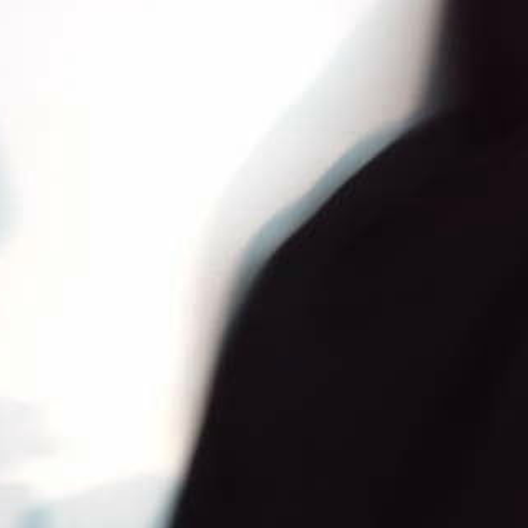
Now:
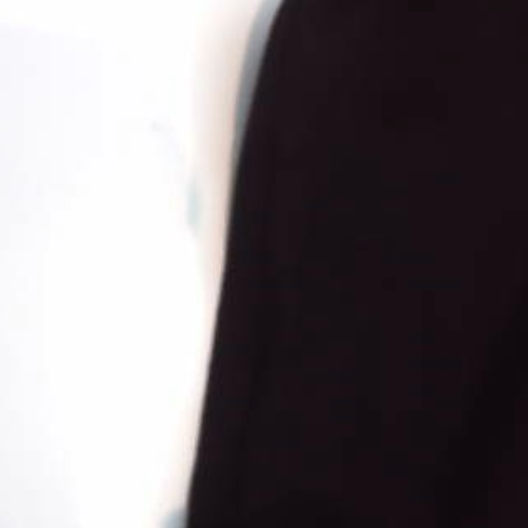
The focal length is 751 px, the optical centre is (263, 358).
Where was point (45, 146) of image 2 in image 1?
[51, 341]
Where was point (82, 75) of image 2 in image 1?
[87, 291]
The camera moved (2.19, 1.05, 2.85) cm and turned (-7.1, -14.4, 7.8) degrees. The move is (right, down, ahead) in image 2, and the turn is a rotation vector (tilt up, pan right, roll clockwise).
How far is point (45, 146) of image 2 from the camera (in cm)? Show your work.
Match in image 1: (51, 341)
Lens distortion: small
With the camera's turn undone = (51, 341) rotated by (7.1, 14.4, -7.8) degrees = (237, 265)
Shift in x = 237 - 45 = 192 px
Pixels from centre = 237 - 263 = -26 px
Depth = (focal length * move right - pixels from centre * move ahead) / shift = (751 * 2.19 - (-26) * 2.85) / 192 = (1644.69 - (-74.1)) / 192 = 1718.79 / 192 = 9.0 cm
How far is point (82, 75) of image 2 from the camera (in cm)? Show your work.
Match in image 1: (87, 291)
Lens distortion: small
With the camera's turn undone = (87, 291) rotated by (7.1, 14.4, -7.8) degrees = (264, 210)
Shift in x = 264 - 82 = 182 px
Pixels from centre = 264 - 263 = 1 px
Depth = (focal length * move right - pixels from centre * move ahead) / shift = (751 * 2.19 - 1 * 2.85) / 182 = (1644.69 - 2.85) / 182 = 1641.84 / 182 = 9.0 cm
